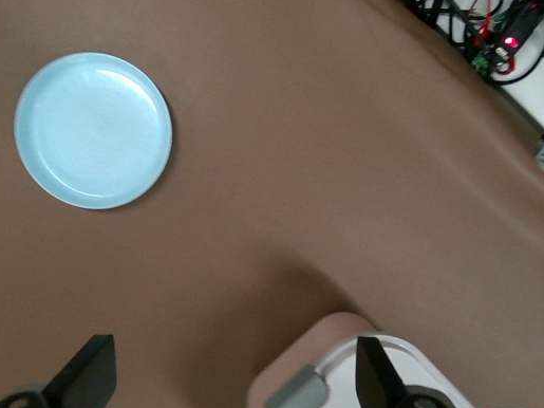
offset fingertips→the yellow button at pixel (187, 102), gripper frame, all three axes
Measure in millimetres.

yellow button not found

Is a blue plate in the frame? Return a boolean.

true

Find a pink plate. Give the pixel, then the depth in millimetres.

not found

